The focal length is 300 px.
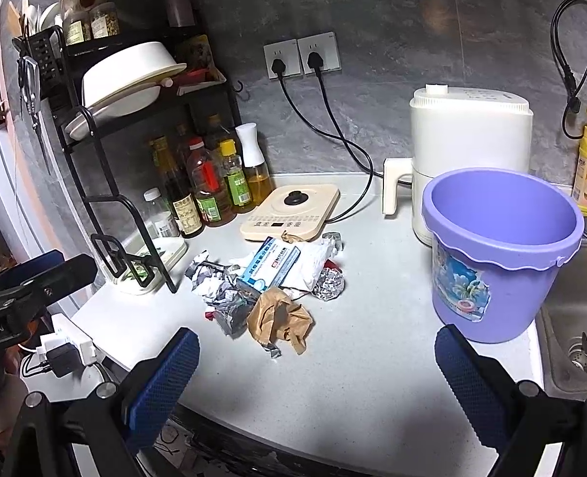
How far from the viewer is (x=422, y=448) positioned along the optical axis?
0.221 m

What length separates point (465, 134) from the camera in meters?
0.340

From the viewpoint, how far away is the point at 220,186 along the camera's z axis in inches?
27.16

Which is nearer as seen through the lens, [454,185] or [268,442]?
[268,442]

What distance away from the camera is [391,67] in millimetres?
519

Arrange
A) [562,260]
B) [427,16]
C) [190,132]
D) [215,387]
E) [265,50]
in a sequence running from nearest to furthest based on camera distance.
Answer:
[562,260] → [215,387] → [427,16] → [265,50] → [190,132]

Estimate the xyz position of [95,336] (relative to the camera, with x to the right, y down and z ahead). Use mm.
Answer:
(-379, 183, 455)

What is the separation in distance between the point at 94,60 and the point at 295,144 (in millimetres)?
508

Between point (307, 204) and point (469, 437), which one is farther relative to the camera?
point (307, 204)

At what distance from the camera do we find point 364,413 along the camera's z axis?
275mm

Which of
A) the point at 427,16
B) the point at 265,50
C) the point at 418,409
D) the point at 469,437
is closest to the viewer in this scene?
the point at 469,437

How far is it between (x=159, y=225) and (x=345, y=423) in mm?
604

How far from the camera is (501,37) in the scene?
1.230 ft

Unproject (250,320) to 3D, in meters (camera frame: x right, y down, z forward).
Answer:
(-0.055, 0.104, 0.368)

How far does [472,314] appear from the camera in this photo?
0.918 feet

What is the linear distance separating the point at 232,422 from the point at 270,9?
770 mm

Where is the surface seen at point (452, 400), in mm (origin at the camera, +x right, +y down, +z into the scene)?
(169, 176, 256)

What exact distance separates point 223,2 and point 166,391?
0.798 metres

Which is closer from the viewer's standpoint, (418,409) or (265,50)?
(418,409)

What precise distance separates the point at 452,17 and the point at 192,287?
72.4 centimetres

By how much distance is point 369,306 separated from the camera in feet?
1.335

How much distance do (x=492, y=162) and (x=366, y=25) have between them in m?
0.385

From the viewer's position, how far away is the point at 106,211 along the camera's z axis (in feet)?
1.921
